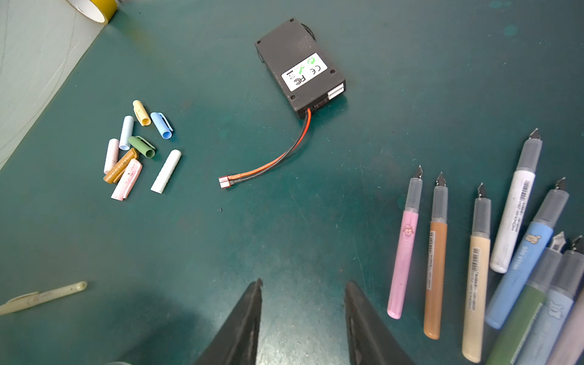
Query: The pink pen cap at (128, 179) sits on which side of the fingers, left or right?
Result: left
Query: Horizontal and vertical move so the jaws point at the black battery pack? No need to be exact.
Result: 6 millimetres to the right, 80 millimetres up
Query: My fingers vs the tan pen at (436, 248): how far apart, left to right? No need to be exact.
Result: 110 millimetres to the right
Query: What's the remaining forward stroke to the black battery pack? No need to be exact.
Result: about 214 millimetres
